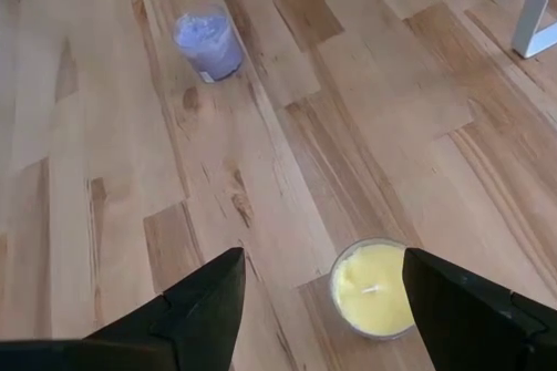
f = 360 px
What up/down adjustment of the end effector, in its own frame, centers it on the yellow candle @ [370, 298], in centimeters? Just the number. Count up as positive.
-5.8

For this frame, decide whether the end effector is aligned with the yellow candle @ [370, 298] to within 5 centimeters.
No

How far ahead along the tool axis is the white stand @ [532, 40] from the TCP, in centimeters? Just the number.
17.5

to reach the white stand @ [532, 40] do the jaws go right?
Yes

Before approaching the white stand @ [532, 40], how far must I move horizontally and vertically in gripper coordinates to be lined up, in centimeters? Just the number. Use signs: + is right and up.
[15.2, 7.3]

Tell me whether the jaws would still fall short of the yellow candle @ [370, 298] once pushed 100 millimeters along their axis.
No

